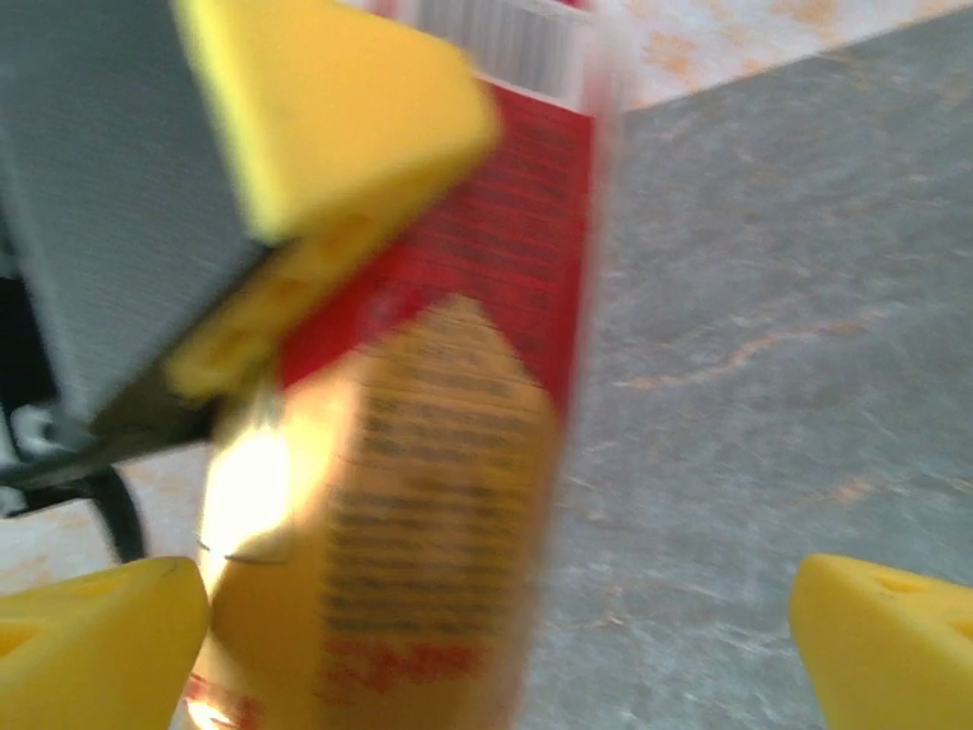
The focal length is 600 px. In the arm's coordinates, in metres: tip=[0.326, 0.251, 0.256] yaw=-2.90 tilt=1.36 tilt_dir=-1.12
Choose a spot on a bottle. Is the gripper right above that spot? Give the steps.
Bottle: pixel (441, 457)
Going straight down, the gripper lands at: (495, 583)
Gap right in the picture ≈ 0.005 m, after correcting for the viewing angle (in raw pixels, the point is left of the landing spot)
Gap up in the picture ≈ 0.012 m
Picture right, in the arm's axes = (cos(yaw), sin(yaw)) = (cos(-2.90), sin(-2.90)) = (-0.971, -0.239)
Picture up, in the arm's axes = (-sin(yaw), cos(yaw)) = (0.239, -0.971)
Move = gap right * picture right + gap up * picture up = 0.005 * (-0.971, -0.239) + 0.012 * (0.239, -0.971) = (-0.002, -0.013) m
Goal = tip + move = (0.326, 0.251) + (-0.002, -0.013) = (0.324, 0.238) m
Distance to move = sqrt((-0.002)^2 + (-0.013)^2) = 0.013 m
Lined up (within 0.02 m)? 0.013 < 0.02, so yes
